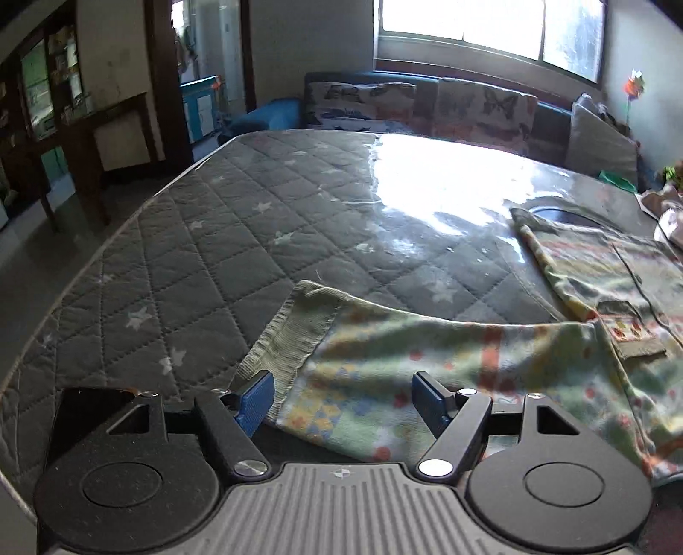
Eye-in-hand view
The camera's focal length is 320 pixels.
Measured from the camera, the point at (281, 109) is 136 centimetres away.
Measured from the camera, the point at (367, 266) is 26 centimetres away.
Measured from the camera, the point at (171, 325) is 21 centimetres away.
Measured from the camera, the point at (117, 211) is 186 centimetres away.
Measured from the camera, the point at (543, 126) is 147 centimetres away.
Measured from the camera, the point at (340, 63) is 157 centimetres away.
